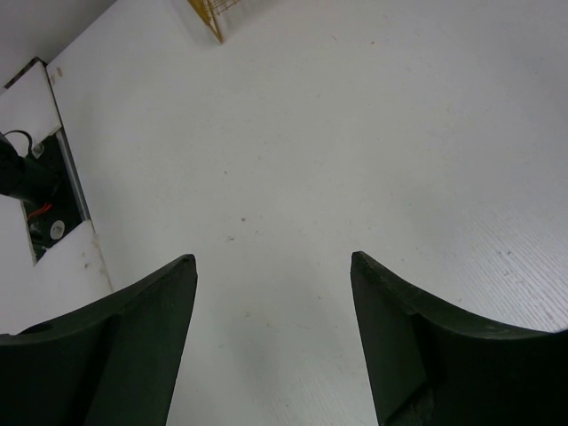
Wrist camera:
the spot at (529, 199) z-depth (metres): 0.312
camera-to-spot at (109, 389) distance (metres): 0.076
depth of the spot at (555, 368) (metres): 0.041
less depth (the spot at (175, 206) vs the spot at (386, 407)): spot at (386, 407)
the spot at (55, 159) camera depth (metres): 0.572
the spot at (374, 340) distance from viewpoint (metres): 0.111
